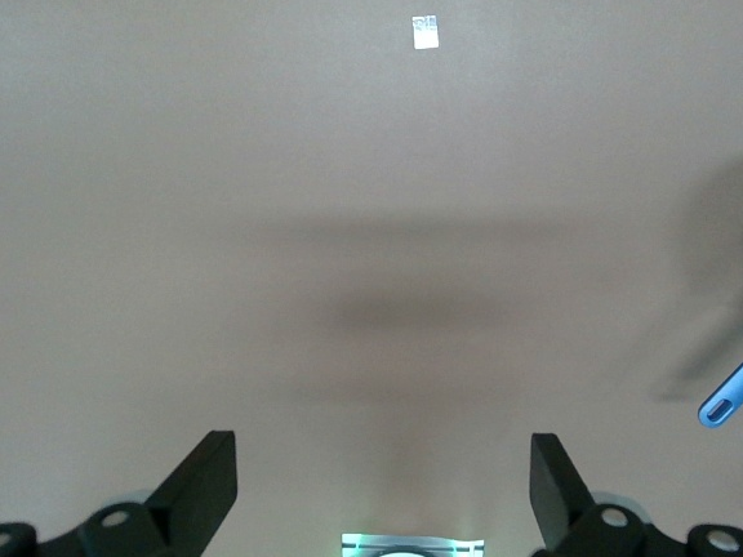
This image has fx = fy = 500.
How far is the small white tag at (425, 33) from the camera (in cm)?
48.4
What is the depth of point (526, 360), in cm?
60.6
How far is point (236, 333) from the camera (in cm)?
60.7
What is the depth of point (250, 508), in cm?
67.6
